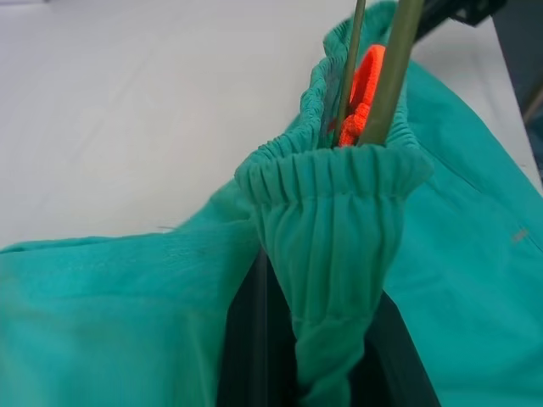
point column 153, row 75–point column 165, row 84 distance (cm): 2.4
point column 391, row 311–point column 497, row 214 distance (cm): 16.4
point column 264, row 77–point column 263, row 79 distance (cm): 0.3
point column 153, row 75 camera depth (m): 0.350
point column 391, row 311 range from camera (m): 0.063
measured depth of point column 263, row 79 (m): 0.330
